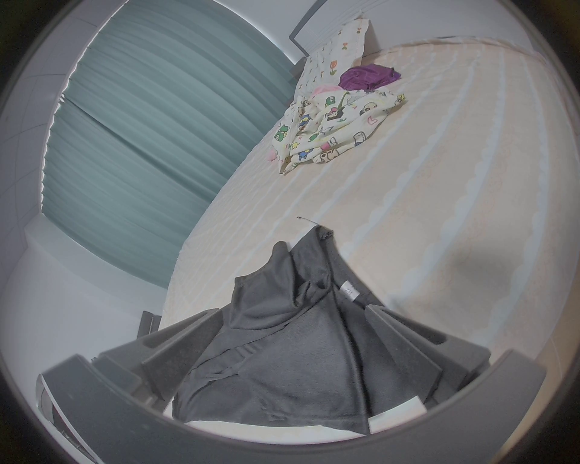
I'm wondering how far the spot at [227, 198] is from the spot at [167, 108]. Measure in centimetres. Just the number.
119.9
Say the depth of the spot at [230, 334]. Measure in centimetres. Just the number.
22.8
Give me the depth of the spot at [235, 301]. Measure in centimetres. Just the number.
24.6
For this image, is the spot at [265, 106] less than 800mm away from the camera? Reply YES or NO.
NO
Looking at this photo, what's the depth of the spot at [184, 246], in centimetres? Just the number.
124.8
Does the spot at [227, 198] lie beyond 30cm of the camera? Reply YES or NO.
YES
